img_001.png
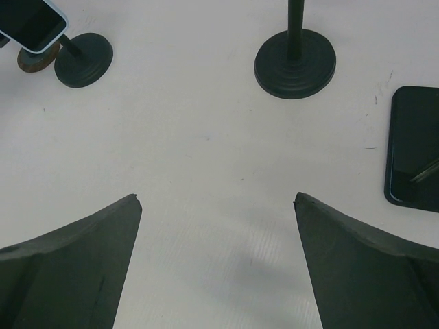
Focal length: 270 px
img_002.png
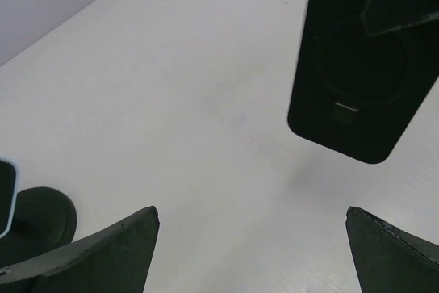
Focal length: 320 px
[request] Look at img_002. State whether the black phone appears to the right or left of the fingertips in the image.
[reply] left
